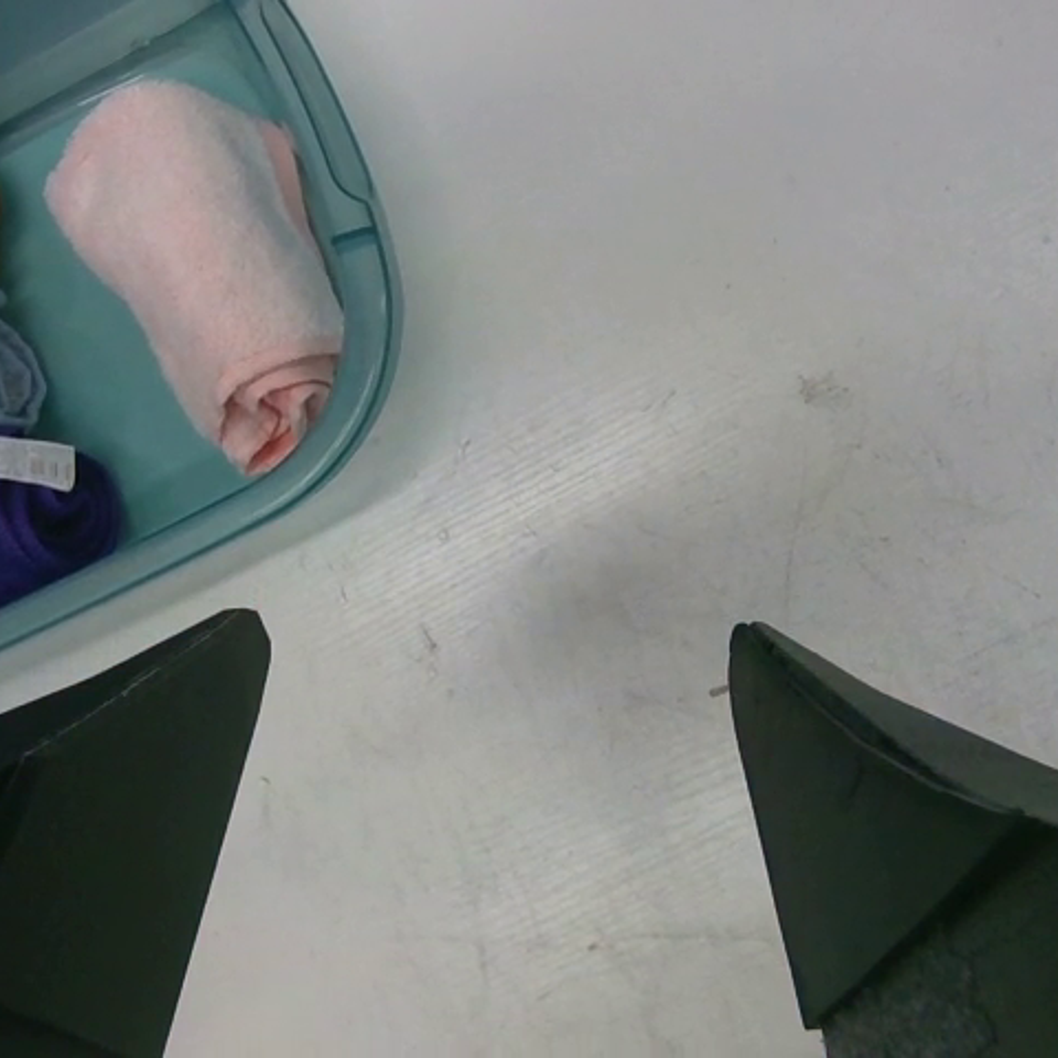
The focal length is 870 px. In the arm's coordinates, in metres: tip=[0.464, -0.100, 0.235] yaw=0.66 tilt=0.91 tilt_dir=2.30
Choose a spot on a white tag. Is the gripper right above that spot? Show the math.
White tag: at (31, 463)
Spot straight below the gripper: (566, 592)
Gap right in the image ~ -0.204 m
Gap up in the image ~ 0.049 m
Image right, in the arm's axes = (cos(yaw), sin(yaw)) = (cos(0.66), sin(0.66)) = (0.790, 0.613)
Image up, in the arm's axes = (-sin(yaw), cos(yaw)) = (-0.613, 0.790)
Move = gap right * image right + gap up * image up = -0.204 * (0.790, 0.613) + 0.049 * (-0.613, 0.790) = (-0.191, -0.086) m
Goal = tip + move = (0.464, -0.100) + (-0.191, -0.086) = (0.273, -0.186) m
Distance to move = sqrt((-0.191)**2 + (-0.086)**2) = 0.209 m
Lined up (within 0.02 m)? 0.209 >= 0.02, so no
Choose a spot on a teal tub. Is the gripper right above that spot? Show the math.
Teal tub: at (378, 331)
Spot straight below the gripper: (566, 592)
Gap right in the image ~ -0.059 m
Gap up in the image ~ 0.089 m
Image right, in the arm's axes = (cos(yaw), sin(yaw)) = (cos(0.66), sin(0.66)) = (0.790, 0.613)
Image up, in the arm's axes = (-sin(yaw), cos(yaw)) = (-0.613, 0.790)
Move = gap right * image right + gap up * image up = -0.059 * (0.790, 0.613) + 0.089 * (-0.613, 0.790) = (-0.101, 0.034) m
Goal = tip + move = (0.464, -0.100) + (-0.101, 0.034) = (0.363, -0.066) m
Distance to move = sqrt((-0.101)**2 + 0.034**2) = 0.107 m
Lined up (within 0.02 m)? 0.107 >= 0.02, so no
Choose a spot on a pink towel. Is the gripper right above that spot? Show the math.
Pink towel: at (208, 252)
Spot straight below the gripper: (566, 592)
Gap right in the image ~ -0.124 m
Gap up in the image ~ 0.122 m
Image right, in the arm's axes = (cos(yaw), sin(yaw)) = (cos(0.66), sin(0.66)) = (0.790, 0.613)
Image up, in the arm's axes = (-sin(yaw), cos(yaw)) = (-0.613, 0.790)
Move = gap right * image right + gap up * image up = -0.124 * (0.790, 0.613) + 0.122 * (-0.613, 0.790) = (-0.173, 0.020) m
Goal = tip + move = (0.464, -0.100) + (-0.173, 0.020) = (0.291, -0.080) m
Distance to move = sqrt((-0.173)**2 + 0.020**2) = 0.174 m
Lined up (within 0.02 m)? 0.174 >= 0.02, so no
